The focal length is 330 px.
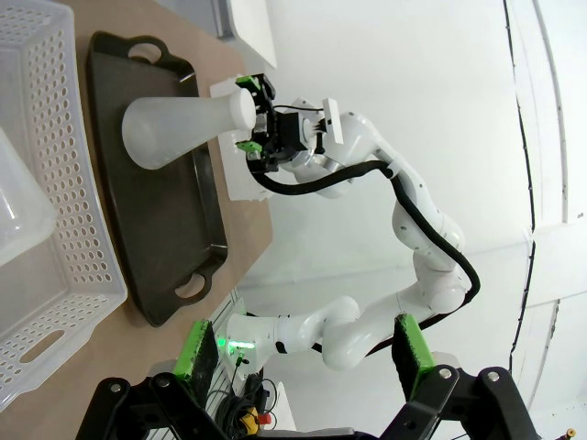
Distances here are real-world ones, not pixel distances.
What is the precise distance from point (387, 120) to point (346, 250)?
70.7 cm

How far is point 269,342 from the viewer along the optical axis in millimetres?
953

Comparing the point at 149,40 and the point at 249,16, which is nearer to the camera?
the point at 149,40

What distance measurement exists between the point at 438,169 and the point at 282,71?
91.7 centimetres

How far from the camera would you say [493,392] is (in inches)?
3.03

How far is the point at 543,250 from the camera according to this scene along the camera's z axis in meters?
1.471

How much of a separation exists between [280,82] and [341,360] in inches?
51.65

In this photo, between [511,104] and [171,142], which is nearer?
[171,142]

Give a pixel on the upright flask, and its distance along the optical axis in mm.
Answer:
[174, 131], 390 mm

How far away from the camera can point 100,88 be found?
35.2 cm

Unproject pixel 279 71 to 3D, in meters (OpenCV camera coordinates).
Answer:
(-0.071, -0.770, 1.552)

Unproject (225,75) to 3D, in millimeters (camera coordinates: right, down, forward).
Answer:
(-178, -387, 796)

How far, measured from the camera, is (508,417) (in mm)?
67

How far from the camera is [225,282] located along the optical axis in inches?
26.69

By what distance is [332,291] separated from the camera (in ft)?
5.968

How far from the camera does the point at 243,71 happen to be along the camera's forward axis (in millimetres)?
944

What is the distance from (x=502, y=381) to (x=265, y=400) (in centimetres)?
122.2

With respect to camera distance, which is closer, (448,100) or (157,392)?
(157,392)
